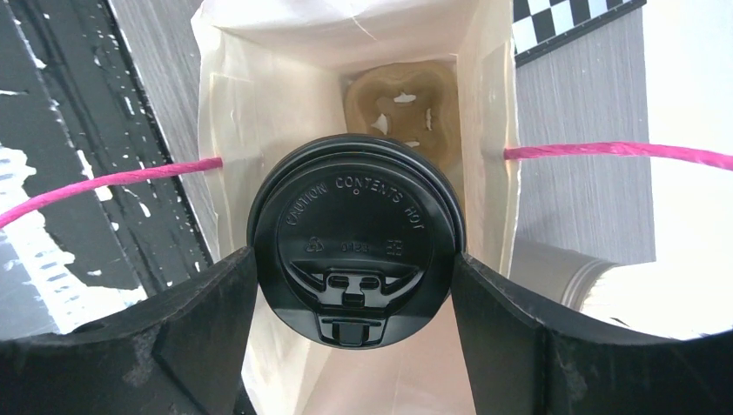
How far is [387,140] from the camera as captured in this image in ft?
0.452

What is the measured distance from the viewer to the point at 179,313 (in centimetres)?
8.2

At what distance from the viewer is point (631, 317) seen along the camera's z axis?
32.5 centimetres

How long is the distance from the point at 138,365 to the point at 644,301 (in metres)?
0.381

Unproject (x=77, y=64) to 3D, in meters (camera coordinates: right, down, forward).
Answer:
(-0.234, -0.115, 0.299)

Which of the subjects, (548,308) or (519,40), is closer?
(548,308)

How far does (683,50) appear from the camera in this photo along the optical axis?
0.577m

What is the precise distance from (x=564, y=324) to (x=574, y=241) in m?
0.594

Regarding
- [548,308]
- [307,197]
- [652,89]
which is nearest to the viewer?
[548,308]

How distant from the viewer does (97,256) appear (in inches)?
12.60

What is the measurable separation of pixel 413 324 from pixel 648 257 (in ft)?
2.422

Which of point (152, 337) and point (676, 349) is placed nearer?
point (676, 349)

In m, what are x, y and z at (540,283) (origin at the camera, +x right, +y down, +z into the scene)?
(0.192, 0.084, 0.417)

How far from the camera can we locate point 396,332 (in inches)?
5.85

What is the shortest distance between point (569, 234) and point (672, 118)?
0.266 metres

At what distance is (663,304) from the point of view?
31.9 centimetres

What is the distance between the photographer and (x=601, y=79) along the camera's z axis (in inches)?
22.20

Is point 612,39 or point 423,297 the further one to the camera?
point 612,39

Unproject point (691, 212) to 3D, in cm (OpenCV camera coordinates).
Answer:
(55.5, 0.9, 64.2)

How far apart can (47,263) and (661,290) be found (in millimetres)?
514

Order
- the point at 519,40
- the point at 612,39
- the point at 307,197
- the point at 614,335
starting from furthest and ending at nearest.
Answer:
the point at 612,39, the point at 519,40, the point at 307,197, the point at 614,335

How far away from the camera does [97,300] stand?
32.4 centimetres

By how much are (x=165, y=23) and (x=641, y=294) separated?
475mm
